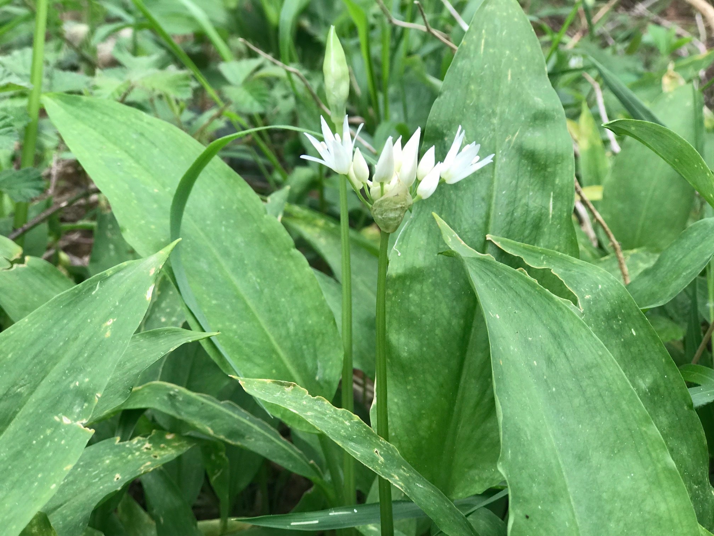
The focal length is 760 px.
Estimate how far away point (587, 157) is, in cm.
41.8
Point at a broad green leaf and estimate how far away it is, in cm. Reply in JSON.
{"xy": [209, 241], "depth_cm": 28.7}
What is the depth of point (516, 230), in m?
0.28
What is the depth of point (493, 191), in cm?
27.7
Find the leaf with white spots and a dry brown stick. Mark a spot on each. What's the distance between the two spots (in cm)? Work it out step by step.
Leaf with white spots: pixel (223, 423), depth ≈ 28.0 cm
Dry brown stick: pixel (303, 81), depth ≈ 36.4 cm
Offset across the image ≈ 14.9 cm
Depth offset = 36.4 − 28.0 = 8.4 cm
Total distance = √(offset across the image² + depth offset²) = √(14.9² + 8.4²) = 17.1 cm
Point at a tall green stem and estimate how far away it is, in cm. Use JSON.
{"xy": [347, 341], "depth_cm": 26.0}
